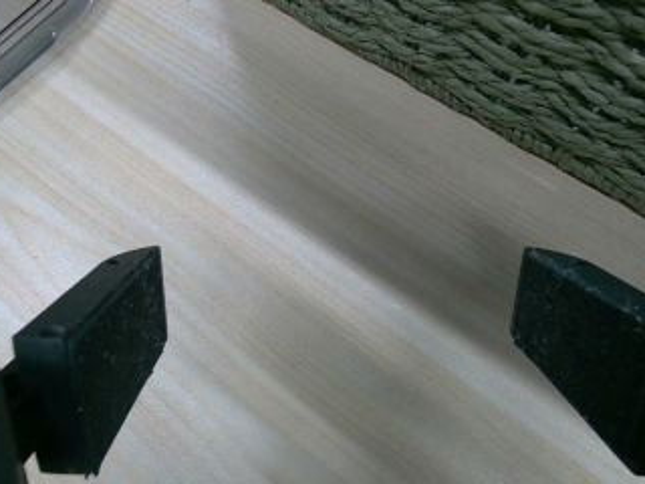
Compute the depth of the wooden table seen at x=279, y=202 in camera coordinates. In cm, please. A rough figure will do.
14 cm
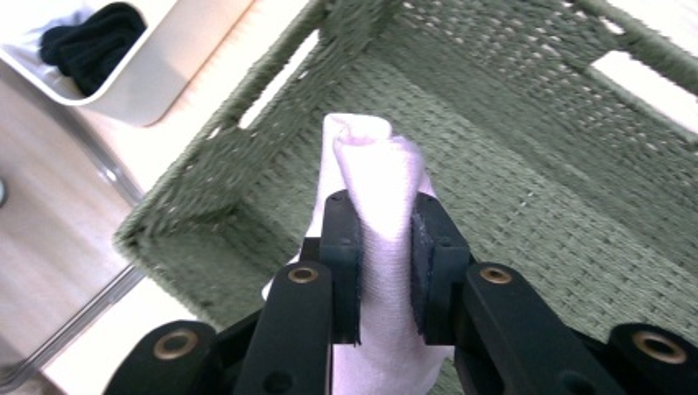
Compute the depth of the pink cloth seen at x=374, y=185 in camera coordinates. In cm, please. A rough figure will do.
10 cm
